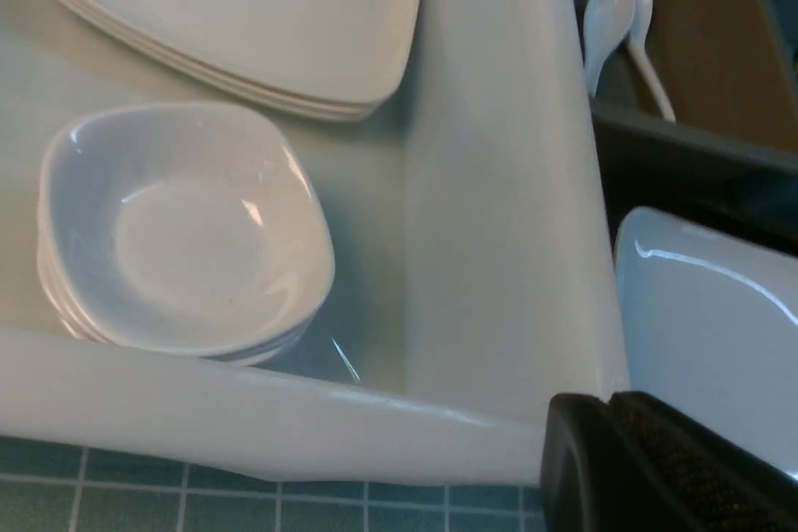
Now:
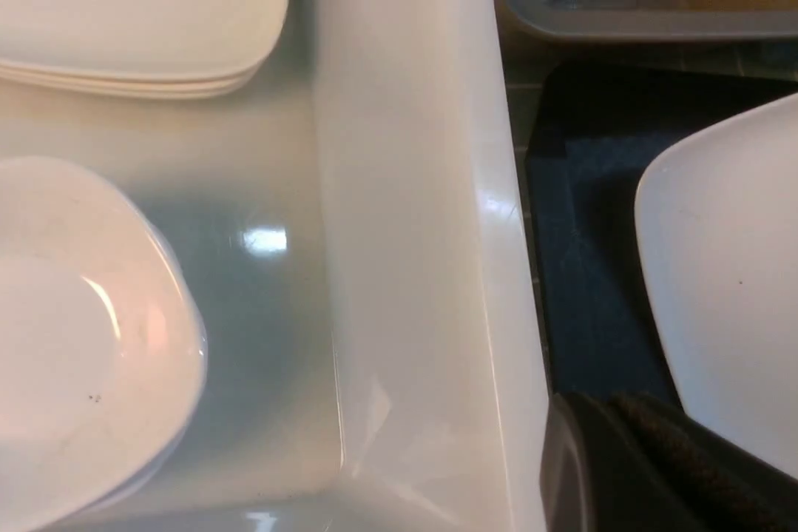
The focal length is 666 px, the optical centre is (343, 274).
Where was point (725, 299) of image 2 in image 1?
[723, 375]
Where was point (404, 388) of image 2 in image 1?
[482, 336]
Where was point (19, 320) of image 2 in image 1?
[184, 226]
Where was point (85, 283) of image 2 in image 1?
[240, 210]
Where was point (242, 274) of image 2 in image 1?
[334, 263]
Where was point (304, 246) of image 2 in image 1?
[385, 254]
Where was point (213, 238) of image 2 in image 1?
hidden
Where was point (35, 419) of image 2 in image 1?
[181, 303]
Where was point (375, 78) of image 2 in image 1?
[476, 112]
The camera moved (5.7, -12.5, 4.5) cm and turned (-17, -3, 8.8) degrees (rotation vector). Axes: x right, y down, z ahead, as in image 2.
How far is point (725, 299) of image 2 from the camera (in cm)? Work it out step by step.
Same point in image 1: (723, 375)
Lens distortion: small
Without the rotation = (723, 375) rotated by (17, 3, -8.8) degrees = (772, 111)
Parallax in y = 111 - 299 = -188 px
Pixels from centre = 111 - 274 = -163 px
Depth = (focal length * move down - pixels from centre * move ahead) / parallax = (666 * (-12.5) - (-163) * 4.5) / (-188) = (-8325 - (-733.5)) / (-188) = -7591.5 / (-188) = 40.4 cm
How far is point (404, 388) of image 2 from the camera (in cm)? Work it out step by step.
Same point in image 1: (482, 336)
Lens distortion: small
Without the rotation = (482, 336) rotated by (17, 3, -8.8) degrees = (515, 111)
Parallax in y = 111 - 388 = -277 px
Pixels from centre = 111 - 274 = -163 px
Depth = (focal length * move down - pixels from centre * move ahead) / parallax = (666 * (-12.5) - (-163) * 4.5) / (-277) = (-8325 - (-733.5)) / (-277) = -7591.5 / (-277) = 27.4 cm
